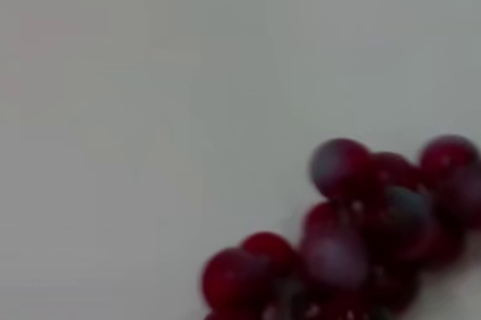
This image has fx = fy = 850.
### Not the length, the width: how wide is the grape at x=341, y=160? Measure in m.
0.019

